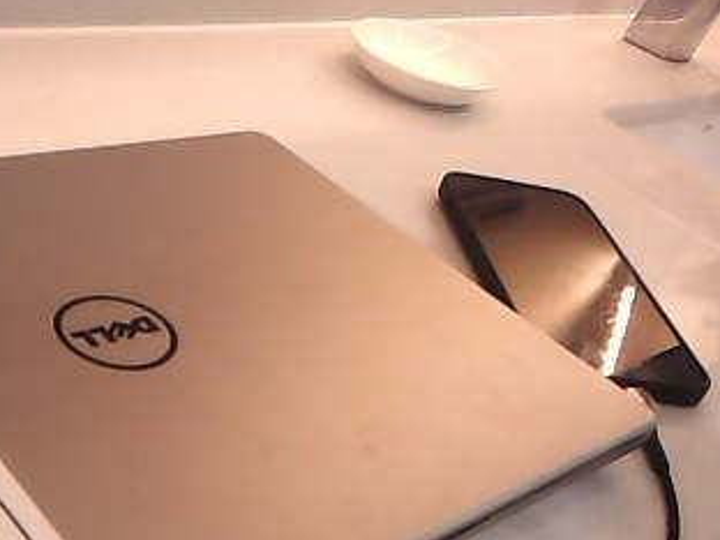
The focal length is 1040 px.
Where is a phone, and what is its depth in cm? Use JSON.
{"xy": [538, 245], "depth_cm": 49.4}
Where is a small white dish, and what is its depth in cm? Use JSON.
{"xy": [421, 61], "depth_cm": 68.1}
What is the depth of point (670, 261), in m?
0.55
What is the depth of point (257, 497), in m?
0.29
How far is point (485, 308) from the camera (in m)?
0.41
